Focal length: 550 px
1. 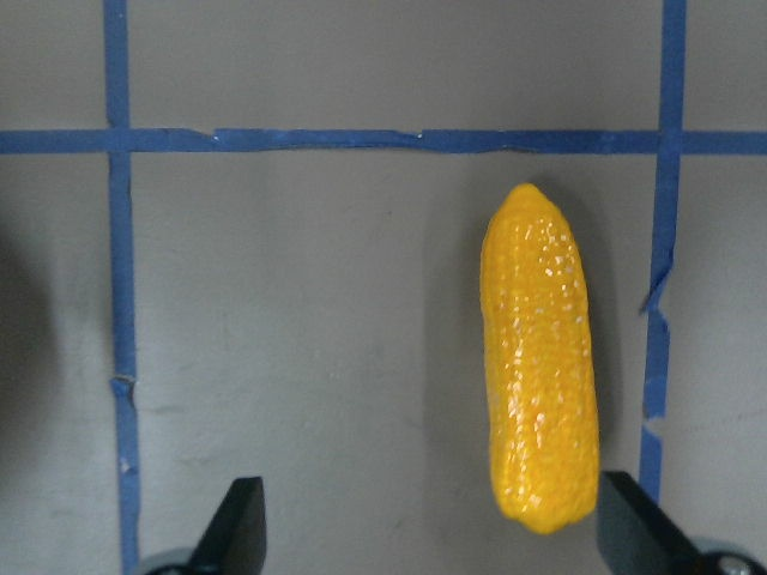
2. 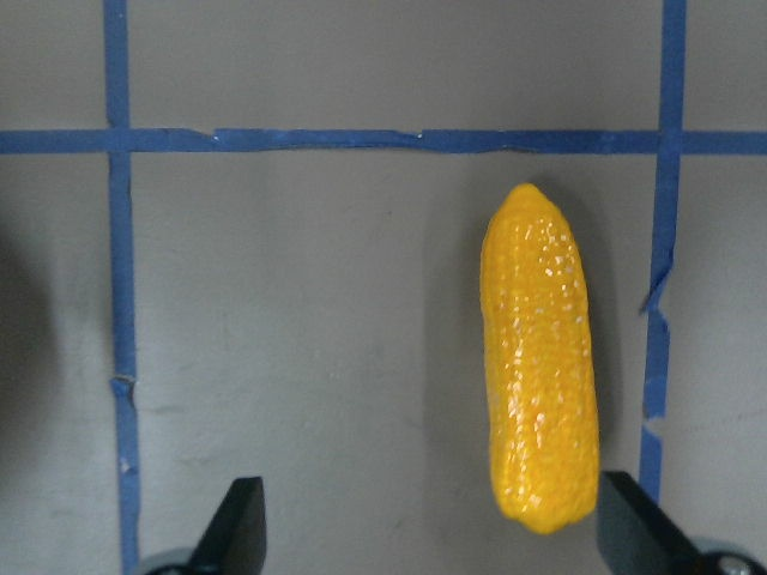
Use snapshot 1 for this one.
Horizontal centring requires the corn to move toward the left.
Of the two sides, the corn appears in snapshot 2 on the right.
